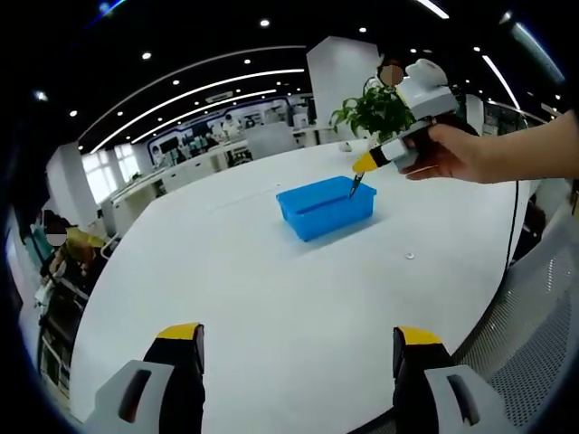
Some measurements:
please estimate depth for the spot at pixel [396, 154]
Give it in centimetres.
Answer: 19.3cm
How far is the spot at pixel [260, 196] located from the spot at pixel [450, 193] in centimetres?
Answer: 54.3cm
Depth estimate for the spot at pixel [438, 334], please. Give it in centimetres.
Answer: 14.8cm
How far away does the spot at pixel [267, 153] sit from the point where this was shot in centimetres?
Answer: 159.5cm
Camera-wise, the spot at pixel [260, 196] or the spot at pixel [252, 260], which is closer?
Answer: the spot at pixel [252, 260]
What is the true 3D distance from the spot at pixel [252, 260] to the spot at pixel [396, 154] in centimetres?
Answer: 26.6cm
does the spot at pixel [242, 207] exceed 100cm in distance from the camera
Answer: no
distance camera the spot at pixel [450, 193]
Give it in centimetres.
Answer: 39.1cm
